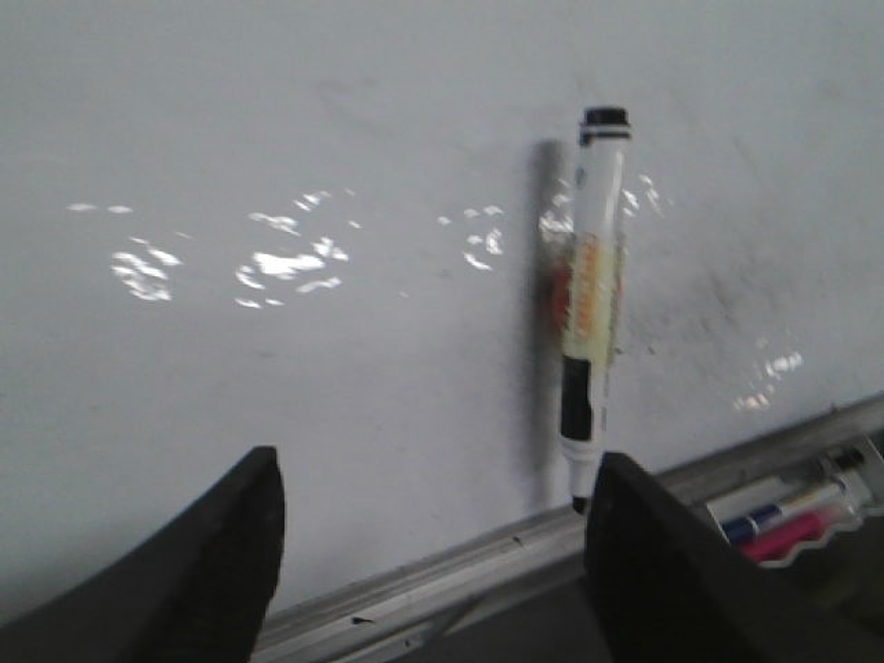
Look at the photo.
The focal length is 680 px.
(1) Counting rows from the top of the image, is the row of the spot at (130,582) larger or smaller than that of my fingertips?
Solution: larger
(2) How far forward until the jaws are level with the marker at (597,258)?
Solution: 4.4 in
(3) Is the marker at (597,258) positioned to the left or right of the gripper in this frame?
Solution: right
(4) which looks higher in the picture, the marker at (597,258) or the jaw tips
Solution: the marker at (597,258)
